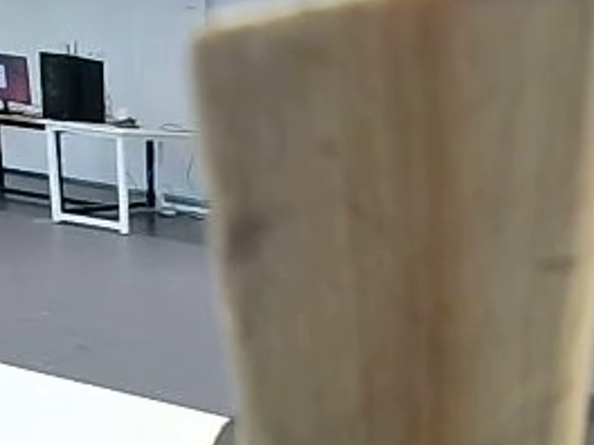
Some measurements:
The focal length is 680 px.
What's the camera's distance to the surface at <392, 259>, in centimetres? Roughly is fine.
5

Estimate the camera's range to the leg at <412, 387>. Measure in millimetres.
50

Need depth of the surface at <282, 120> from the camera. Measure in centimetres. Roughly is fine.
5

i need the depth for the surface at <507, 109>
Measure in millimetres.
45

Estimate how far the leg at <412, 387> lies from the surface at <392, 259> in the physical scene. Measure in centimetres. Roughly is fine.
1

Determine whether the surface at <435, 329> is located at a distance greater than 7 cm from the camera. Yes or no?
no

